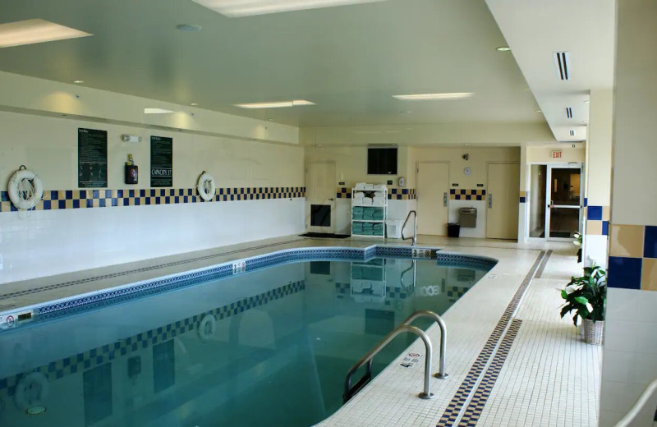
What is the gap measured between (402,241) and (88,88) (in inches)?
278

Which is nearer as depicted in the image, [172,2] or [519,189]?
[172,2]

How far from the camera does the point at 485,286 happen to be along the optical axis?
23.7 feet

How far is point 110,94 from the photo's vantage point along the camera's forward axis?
799 cm

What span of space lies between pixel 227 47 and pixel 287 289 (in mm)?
3821

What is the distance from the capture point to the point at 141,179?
9102 mm

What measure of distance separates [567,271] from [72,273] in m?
7.15

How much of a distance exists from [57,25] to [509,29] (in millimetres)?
3648

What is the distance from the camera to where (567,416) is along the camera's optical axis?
10.7ft

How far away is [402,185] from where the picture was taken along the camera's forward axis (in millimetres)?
13016

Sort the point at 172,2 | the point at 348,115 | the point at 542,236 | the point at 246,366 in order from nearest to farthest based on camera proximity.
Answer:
the point at 172,2, the point at 246,366, the point at 348,115, the point at 542,236

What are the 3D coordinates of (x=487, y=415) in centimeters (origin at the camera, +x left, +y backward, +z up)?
(-92, -325, -117)

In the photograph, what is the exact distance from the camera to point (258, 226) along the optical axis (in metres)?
12.2

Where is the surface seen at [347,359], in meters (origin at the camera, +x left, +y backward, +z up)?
(-0.17, -4.99, -1.29)

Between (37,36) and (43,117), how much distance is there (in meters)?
2.77

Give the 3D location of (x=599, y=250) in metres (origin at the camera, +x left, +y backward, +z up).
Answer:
(-2.70, -5.61, -0.37)

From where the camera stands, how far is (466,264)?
10336mm

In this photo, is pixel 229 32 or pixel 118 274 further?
pixel 118 274

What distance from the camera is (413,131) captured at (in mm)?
12234

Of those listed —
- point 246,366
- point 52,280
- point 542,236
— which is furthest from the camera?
point 542,236

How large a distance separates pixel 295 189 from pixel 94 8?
31.4 feet

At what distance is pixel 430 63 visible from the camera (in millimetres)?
5996
